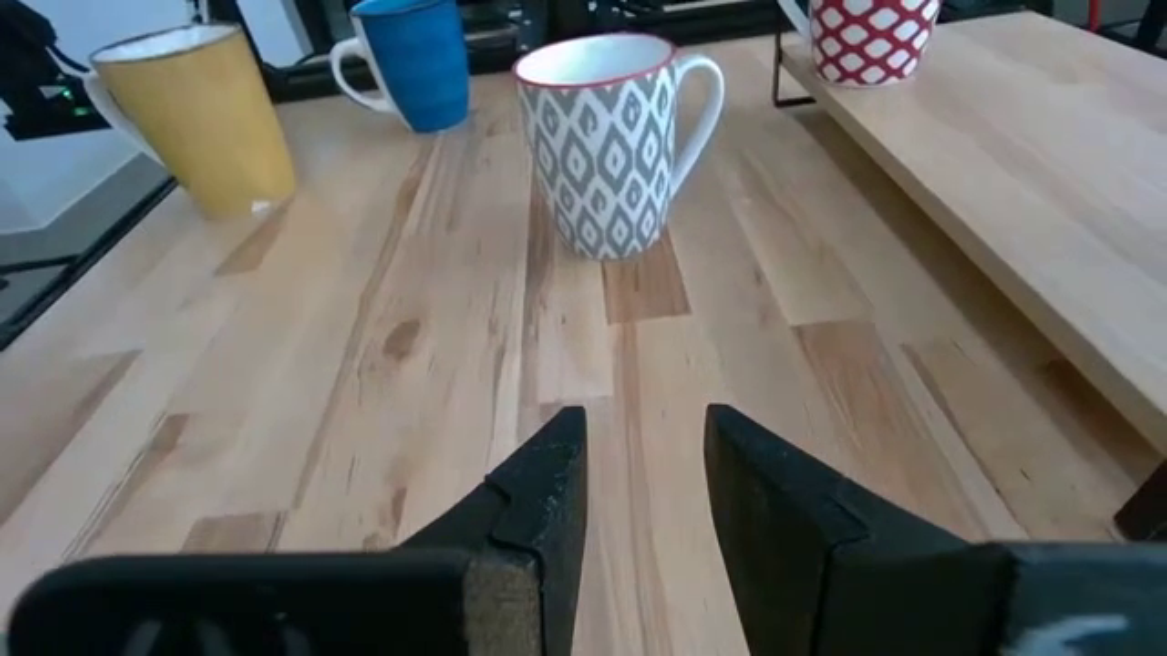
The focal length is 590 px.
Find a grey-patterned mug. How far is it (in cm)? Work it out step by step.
Location: (617, 172)
Edges: (611, 36), (649, 244)
Apparent span = √((649 − 611)² + (244 − 36)²) = 211 px
Actual span ≈ 11.6 cm
Distance = focal length × actual span / apparent span = 590 × 11.6 / 211 = 32.4 cm
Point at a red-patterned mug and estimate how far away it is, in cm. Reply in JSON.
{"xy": [868, 35], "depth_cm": 36.1}
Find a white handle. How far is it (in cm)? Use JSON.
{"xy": [690, 62], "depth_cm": 31.4}
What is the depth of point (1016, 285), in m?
0.232
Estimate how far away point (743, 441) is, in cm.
8.8
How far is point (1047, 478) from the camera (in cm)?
21.1
